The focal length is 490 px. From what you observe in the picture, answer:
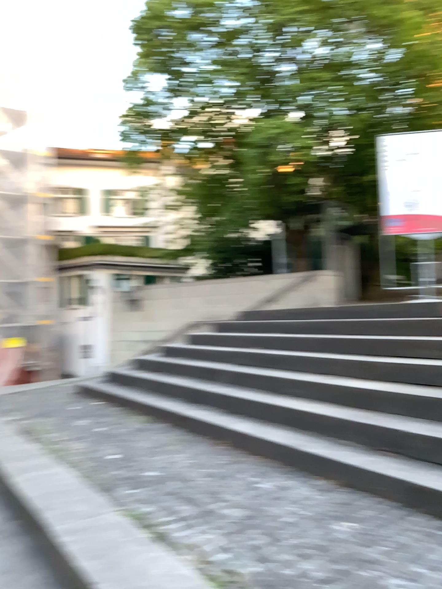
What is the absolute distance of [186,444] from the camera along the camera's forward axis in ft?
12.2

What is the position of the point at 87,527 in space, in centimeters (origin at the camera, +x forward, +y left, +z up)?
(234, 63, -113)

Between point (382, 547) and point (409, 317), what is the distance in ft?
10.2

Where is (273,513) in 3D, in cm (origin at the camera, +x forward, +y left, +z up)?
(239, -26, -109)

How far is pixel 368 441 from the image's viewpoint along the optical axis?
120 inches

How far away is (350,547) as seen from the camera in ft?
6.60

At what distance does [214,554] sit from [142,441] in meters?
1.91

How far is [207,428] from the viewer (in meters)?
4.16

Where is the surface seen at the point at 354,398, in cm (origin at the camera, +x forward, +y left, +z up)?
(365, -99, -81)

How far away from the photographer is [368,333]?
4.82 meters

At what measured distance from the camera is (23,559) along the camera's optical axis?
234 cm

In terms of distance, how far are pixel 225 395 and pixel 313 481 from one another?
1.93 metres

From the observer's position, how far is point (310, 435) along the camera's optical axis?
11.1 ft

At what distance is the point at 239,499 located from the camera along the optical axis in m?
2.58

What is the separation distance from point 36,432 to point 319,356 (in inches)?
105

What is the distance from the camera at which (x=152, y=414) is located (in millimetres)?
4863
